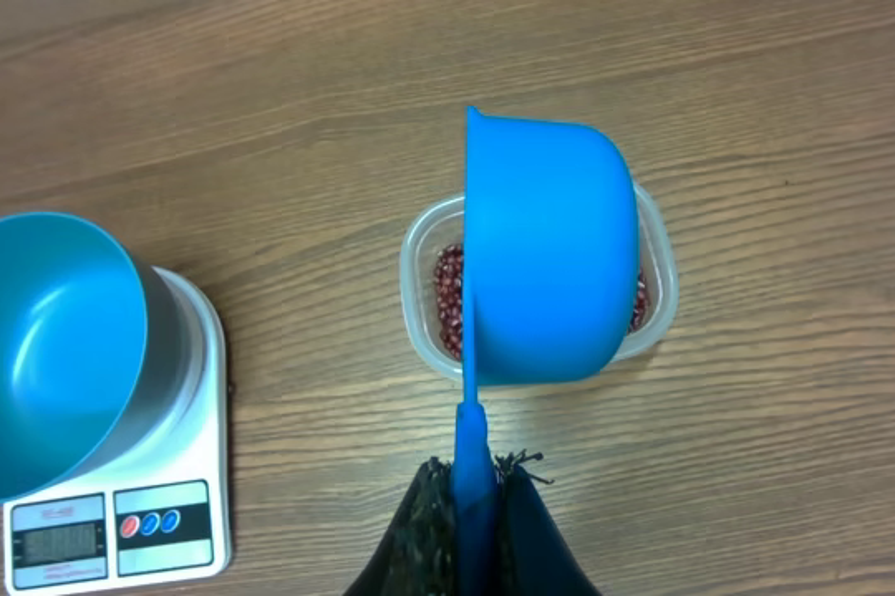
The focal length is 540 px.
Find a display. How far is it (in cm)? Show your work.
Location: (65, 543)
Edge pixels: (23, 548), (96, 539)
Apparent span = sqrt((96 - 23)**2 + (548 - 539)**2) = 74 px
Physical span ~ 5.0 cm
Distance = focal length * physical span / apparent span = 540 * 5.0 / 74 = 36.5 cm
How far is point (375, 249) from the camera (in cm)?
40.8
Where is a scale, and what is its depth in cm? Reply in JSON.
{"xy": [123, 528], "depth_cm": 35.5}
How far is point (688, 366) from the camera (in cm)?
36.5
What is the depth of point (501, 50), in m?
0.442
